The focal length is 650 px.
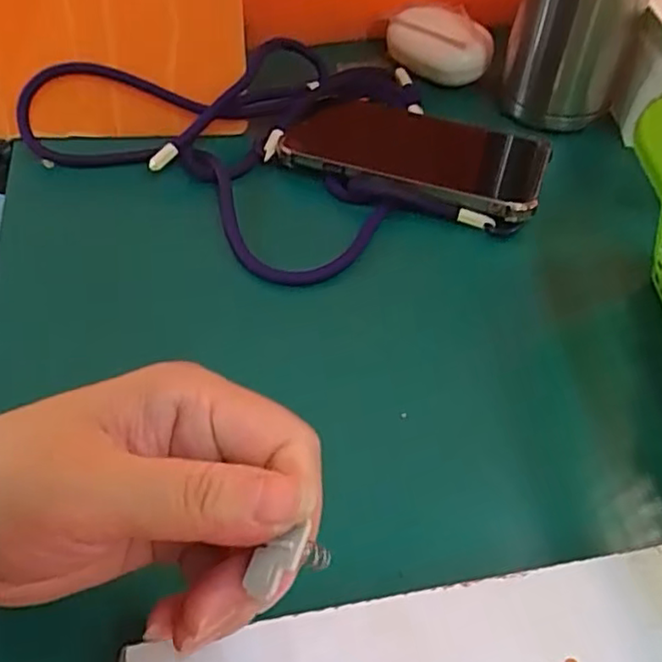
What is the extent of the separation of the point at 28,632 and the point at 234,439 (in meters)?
0.128

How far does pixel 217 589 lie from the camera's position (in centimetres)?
16.9

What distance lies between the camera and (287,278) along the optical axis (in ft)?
1.171

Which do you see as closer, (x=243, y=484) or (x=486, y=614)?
(x=243, y=484)

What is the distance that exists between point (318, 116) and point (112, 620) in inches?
12.92

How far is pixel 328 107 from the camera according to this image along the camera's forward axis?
0.450 m

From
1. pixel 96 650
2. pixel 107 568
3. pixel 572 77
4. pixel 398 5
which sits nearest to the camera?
pixel 107 568

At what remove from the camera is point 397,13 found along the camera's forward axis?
1.623 feet

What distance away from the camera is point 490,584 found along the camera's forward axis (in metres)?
0.233

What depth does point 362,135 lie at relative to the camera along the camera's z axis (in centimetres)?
44.0

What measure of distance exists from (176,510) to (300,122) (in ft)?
1.076

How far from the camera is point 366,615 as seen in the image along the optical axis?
8.82 inches

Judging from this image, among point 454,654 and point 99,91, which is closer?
point 454,654

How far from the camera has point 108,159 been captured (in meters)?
0.417

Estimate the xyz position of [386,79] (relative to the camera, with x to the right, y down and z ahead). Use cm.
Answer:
(4.1, -18.5, 47.5)

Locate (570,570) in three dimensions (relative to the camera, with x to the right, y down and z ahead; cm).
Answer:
(8.8, 8.8, 23.7)

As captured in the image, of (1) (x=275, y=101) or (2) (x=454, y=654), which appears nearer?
(2) (x=454, y=654)

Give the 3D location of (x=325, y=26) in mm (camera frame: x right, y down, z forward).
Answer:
(-4, -224, 477)

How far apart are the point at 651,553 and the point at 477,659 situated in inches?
3.12

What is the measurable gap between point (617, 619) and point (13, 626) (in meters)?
0.215

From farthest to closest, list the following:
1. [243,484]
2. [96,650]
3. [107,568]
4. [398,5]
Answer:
[398,5] → [96,650] → [107,568] → [243,484]

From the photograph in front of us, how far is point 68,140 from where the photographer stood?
43.9 centimetres

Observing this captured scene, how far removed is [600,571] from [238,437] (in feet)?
0.487
